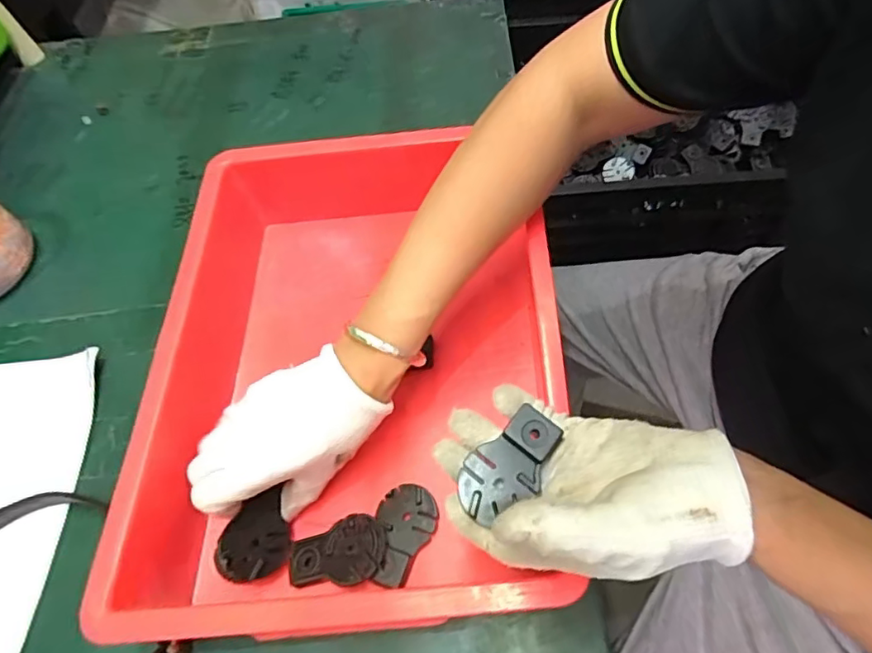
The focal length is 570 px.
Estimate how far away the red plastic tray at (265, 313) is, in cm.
41.7
